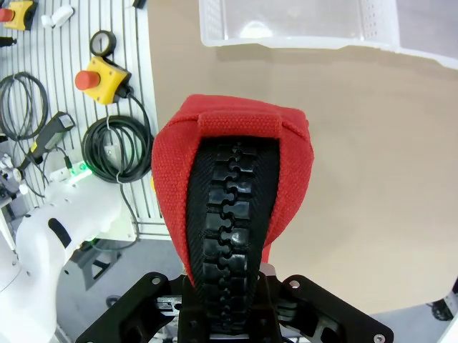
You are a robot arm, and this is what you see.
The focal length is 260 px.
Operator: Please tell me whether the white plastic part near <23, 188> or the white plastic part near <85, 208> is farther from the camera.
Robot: The white plastic part near <23, 188>.
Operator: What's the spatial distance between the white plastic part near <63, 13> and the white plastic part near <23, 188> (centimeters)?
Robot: 50.1 cm.
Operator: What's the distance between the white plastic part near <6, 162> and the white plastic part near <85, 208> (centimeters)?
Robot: 41.9 cm.
